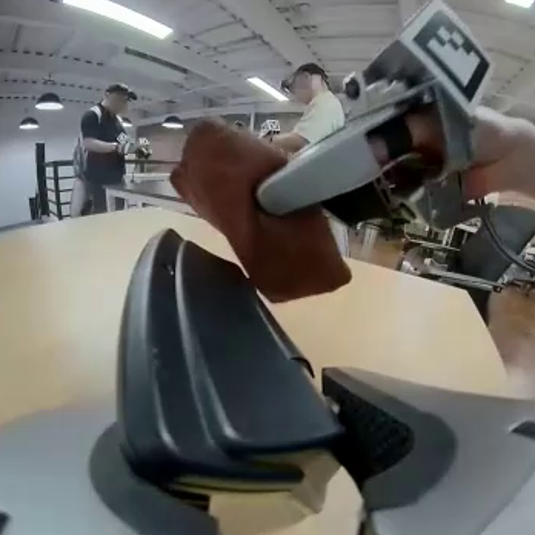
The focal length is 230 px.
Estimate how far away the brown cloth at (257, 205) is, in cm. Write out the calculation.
True size ≈ 14.4 cm
Endpoints: (194, 129), (329, 291)
Size in the image = √((329 − 194)² + (291 − 129)²) = 211 px
Distance = focal length × true size ÷ size in the image = 230 × 14.4 ÷ 211 = 15.7 cm
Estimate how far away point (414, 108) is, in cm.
11.5
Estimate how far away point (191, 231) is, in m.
0.57
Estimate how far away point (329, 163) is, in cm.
12.6
